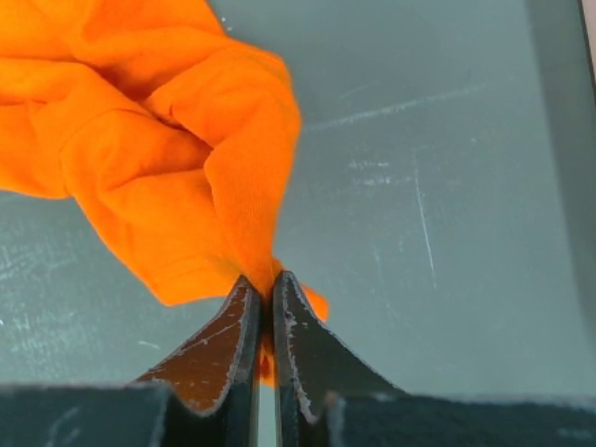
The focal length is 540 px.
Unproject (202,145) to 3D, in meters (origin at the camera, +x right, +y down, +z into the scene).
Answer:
(-0.040, -0.033, 0.226)

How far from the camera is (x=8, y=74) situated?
0.241 metres

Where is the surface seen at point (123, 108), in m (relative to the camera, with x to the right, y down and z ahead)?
(-0.071, -0.047, 0.216)

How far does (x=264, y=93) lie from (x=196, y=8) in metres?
0.058

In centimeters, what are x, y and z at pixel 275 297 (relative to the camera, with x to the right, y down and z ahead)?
(-0.5, 1.7, 12.2)

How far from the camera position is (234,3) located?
25.6 cm

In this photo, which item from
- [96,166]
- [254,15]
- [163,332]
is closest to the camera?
[96,166]

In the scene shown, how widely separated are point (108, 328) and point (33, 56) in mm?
139

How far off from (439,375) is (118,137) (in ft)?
0.656

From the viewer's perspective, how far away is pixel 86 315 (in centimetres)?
27.5

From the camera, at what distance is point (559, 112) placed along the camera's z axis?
0.268 m

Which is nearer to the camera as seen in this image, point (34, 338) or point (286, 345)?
point (286, 345)

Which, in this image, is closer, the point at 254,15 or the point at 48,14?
the point at 48,14

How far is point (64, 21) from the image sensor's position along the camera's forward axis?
0.229 meters

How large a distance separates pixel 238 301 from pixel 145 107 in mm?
134

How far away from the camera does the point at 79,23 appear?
226 mm

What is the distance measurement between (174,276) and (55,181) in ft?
0.236

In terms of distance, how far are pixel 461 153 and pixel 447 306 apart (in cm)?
7.9

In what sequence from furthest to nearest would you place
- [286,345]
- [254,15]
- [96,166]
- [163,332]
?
[163,332], [254,15], [96,166], [286,345]

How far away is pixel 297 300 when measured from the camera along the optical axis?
0.390 feet

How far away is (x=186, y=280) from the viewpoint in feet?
0.755

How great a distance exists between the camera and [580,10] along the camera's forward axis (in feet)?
0.856

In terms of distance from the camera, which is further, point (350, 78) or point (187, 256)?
point (350, 78)
